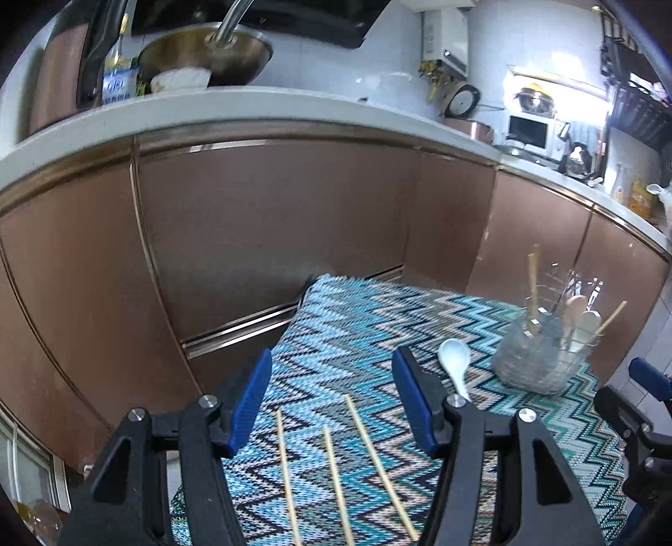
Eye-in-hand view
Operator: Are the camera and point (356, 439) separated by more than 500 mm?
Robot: no
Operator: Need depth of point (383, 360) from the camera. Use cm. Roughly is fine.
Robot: 34
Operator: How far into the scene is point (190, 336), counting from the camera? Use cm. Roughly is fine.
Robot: 39
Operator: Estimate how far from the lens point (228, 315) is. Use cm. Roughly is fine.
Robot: 43
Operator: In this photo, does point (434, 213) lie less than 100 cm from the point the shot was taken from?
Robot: yes
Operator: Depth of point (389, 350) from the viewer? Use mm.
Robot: 360
